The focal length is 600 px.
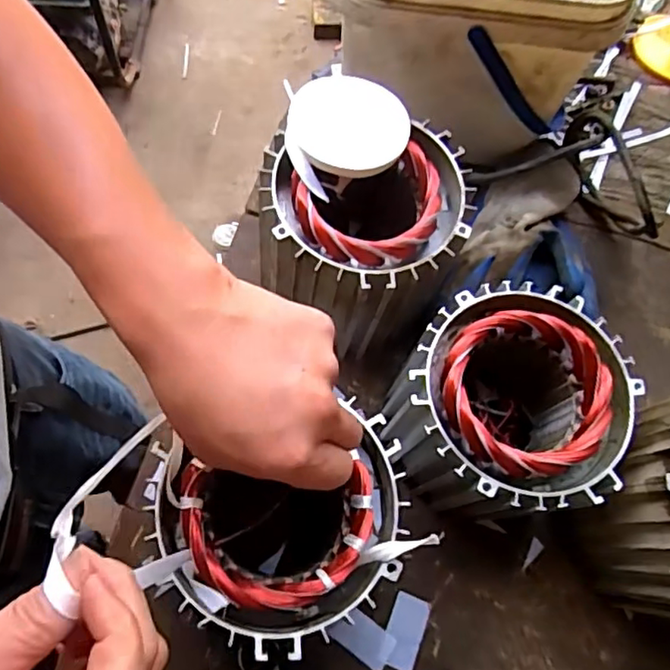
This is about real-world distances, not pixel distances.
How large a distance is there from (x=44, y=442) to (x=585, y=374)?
40.3 centimetres

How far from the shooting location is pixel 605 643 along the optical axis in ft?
1.498

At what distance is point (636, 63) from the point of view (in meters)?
0.619

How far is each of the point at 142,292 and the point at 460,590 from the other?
34.8 cm

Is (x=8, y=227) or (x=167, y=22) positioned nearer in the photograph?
(x=8, y=227)

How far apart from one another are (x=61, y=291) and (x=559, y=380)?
50.61 inches

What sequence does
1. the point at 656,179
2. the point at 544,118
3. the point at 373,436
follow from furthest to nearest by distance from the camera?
the point at 656,179 > the point at 544,118 > the point at 373,436

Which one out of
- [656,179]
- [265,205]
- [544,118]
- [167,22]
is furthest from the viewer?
[167,22]

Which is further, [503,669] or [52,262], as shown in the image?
[52,262]

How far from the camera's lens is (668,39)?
0.618 m

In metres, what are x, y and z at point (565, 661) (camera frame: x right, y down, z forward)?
(0.165, 0.235, 0.453)

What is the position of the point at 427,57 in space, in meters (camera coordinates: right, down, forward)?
(0.069, -0.210, 0.447)

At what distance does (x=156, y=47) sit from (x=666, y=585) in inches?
70.82

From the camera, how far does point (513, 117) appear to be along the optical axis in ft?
1.630

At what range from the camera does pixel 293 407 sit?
260 mm

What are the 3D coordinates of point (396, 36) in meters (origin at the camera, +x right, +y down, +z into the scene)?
(0.044, -0.218, 0.429)

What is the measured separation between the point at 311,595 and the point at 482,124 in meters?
0.394

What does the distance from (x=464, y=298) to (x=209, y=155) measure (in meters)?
1.304

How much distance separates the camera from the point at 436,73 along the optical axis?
462mm

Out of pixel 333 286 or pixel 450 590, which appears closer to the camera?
pixel 333 286

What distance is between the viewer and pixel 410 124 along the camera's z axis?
40.1 cm

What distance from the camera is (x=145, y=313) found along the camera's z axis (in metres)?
0.248

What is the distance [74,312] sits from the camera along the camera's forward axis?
4.602 feet
